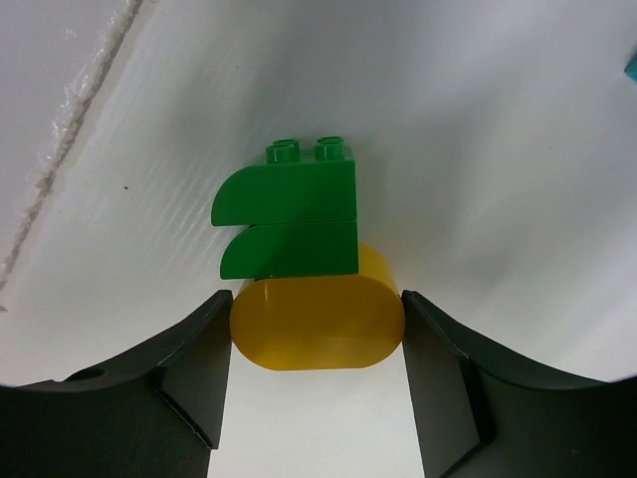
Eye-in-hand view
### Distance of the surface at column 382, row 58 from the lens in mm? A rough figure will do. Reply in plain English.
About 134 millimetres from the camera.

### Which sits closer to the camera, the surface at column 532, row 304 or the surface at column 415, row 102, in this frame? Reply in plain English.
Pretty sure it's the surface at column 415, row 102.

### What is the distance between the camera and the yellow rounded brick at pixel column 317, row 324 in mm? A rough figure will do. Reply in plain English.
134 millimetres from the camera.

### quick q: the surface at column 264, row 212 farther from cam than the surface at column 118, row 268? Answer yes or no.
No.

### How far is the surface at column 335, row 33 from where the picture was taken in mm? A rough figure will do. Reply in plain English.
The depth is 132 millimetres.

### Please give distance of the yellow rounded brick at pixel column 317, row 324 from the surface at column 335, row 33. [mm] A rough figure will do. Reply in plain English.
roughly 99 millimetres

